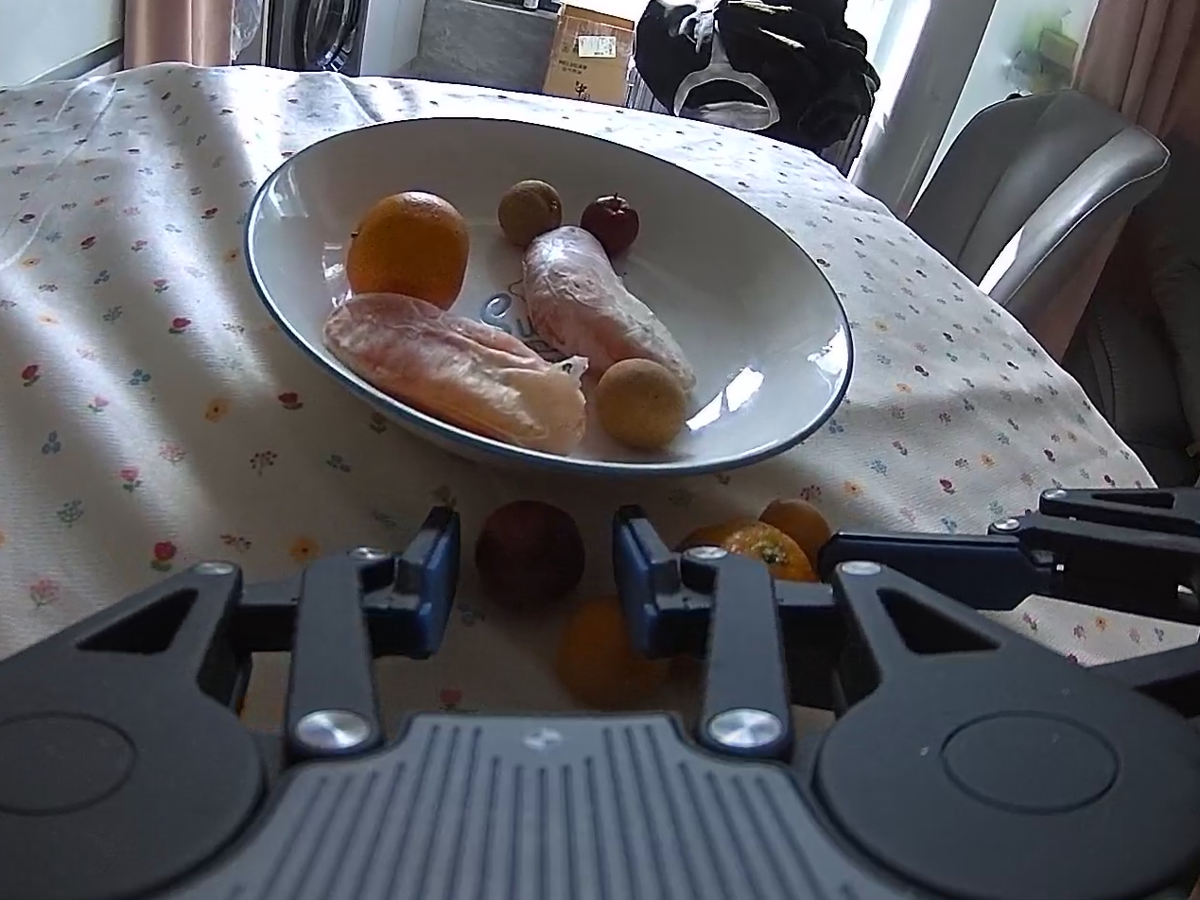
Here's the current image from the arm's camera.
Q1. the small dark-red round fruit, width
I need it in centimeters. Return JSON.
A1. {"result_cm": 2.6}

Q2. If you measured from the camera, would the white blue-rimmed bowl or the flowered tablecloth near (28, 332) be closer? Return JSON.
A2. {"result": "flowered tablecloth"}

